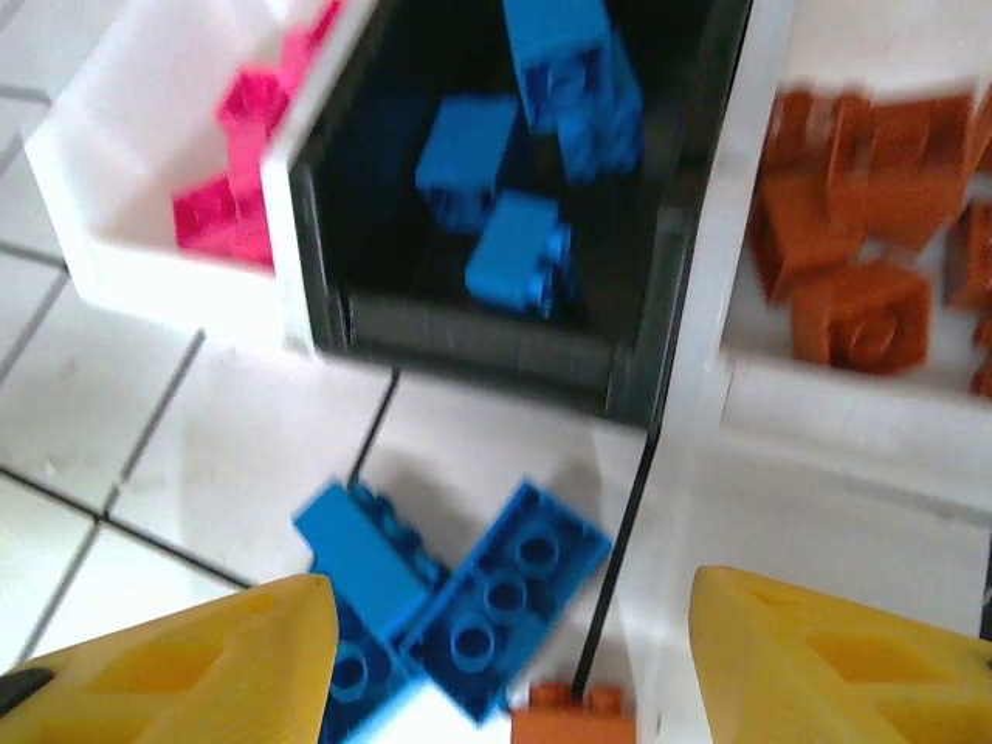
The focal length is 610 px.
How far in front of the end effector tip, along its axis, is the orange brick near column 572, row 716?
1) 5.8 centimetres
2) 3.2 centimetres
2
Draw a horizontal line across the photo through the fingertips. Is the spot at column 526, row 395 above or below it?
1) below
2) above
2
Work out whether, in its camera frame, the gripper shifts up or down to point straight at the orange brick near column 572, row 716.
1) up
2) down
2
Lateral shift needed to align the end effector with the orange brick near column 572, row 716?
1.7 centimetres to the right
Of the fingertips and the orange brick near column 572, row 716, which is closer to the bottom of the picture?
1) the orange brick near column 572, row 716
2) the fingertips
1
